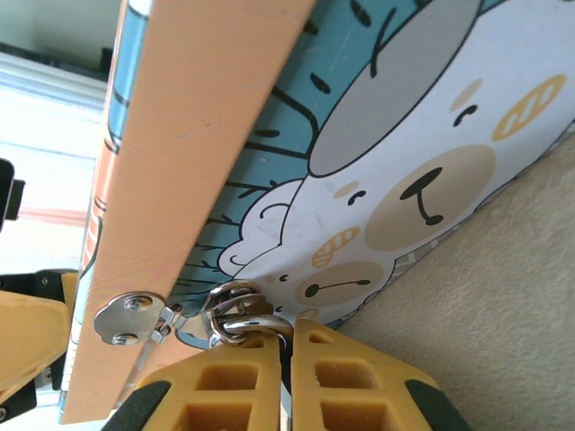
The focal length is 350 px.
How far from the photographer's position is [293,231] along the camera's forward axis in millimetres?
71

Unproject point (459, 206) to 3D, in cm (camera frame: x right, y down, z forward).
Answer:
(3.6, -0.1, 7.4)

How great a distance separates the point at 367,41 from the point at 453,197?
40 mm

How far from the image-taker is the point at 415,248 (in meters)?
0.08

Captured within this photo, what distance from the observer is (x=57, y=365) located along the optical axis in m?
0.18

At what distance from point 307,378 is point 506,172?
2.15 inches

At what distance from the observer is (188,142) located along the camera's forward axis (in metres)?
0.05

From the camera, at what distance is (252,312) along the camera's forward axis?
88 millimetres

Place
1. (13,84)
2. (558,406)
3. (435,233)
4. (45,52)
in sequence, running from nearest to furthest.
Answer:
(558,406) < (435,233) < (13,84) < (45,52)

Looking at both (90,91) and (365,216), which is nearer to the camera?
(365,216)

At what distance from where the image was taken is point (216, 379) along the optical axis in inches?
2.87

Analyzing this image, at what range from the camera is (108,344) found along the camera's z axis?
3.11 inches

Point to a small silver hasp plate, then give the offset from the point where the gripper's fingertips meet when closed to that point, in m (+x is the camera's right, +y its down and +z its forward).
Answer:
(128, 317), offset (-0.033, -0.013, -0.022)

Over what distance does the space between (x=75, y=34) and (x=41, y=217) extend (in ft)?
10.23

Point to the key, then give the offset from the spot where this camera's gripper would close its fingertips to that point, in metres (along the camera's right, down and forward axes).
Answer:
(256, 325), offset (-0.007, -0.009, -0.014)

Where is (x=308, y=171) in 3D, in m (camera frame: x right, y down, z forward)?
(0.004, -0.007, 0.059)

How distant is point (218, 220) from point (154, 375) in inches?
1.27

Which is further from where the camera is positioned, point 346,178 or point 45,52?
point 45,52

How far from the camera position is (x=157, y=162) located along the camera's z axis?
48mm
